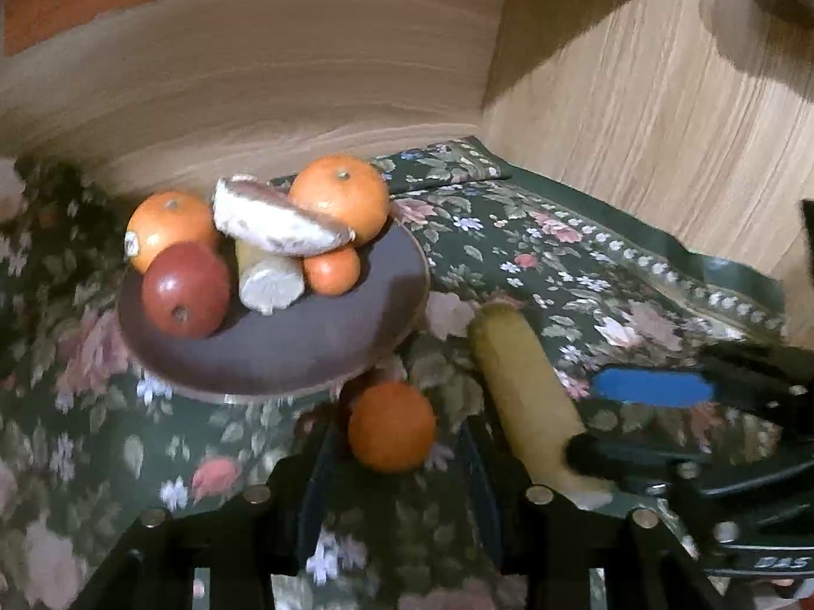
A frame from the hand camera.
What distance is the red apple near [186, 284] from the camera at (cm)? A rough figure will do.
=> About 15 centimetres.
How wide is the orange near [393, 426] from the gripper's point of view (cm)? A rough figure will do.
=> About 3 centimetres.
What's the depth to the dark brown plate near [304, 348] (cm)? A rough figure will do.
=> About 18 centimetres.
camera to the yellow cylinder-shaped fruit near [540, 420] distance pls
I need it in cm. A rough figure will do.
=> About 13 centimetres.
